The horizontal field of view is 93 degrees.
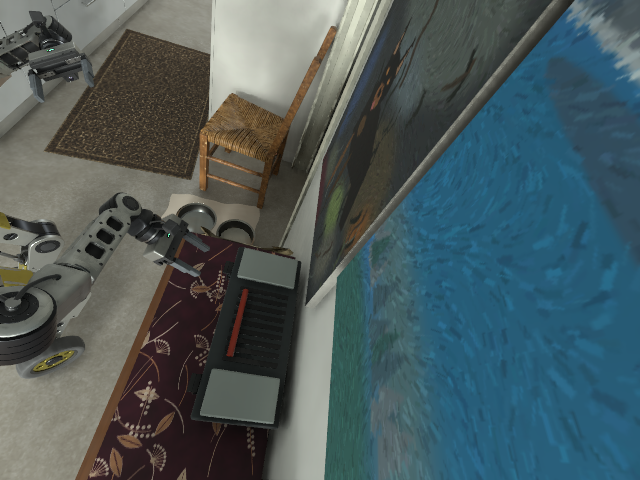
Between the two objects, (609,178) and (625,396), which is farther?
(609,178)

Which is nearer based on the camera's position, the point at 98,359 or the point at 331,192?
the point at 331,192

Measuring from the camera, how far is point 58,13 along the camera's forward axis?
5.927ft

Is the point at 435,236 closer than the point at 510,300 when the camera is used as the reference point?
No

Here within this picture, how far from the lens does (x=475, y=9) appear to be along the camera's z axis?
29.4 centimetres

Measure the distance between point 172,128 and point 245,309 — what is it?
75.05 inches

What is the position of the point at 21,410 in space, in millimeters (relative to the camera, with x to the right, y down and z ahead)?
(-1156, 660, 1181)

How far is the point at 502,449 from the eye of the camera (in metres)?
0.158

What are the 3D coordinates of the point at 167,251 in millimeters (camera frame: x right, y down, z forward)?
(-343, 26, 686)

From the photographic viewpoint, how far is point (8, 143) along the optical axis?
5.643ft

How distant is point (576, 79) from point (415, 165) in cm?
16.7

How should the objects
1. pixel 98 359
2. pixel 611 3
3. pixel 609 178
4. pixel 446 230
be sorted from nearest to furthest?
1. pixel 609 178
2. pixel 611 3
3. pixel 446 230
4. pixel 98 359

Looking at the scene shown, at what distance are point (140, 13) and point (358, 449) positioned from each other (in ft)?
12.139

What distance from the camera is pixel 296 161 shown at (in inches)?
90.37

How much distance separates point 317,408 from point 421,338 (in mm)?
331

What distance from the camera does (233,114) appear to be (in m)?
1.762

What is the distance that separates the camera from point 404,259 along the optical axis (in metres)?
0.305

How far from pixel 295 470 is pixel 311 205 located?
75.2cm

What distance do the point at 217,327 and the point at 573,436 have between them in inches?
26.87

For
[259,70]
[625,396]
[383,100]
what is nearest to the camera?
[625,396]

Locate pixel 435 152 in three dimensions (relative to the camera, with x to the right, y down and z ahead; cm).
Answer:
(11.7, -8.9, 30.9)

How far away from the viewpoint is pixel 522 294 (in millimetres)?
169

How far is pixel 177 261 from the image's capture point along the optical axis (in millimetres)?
714
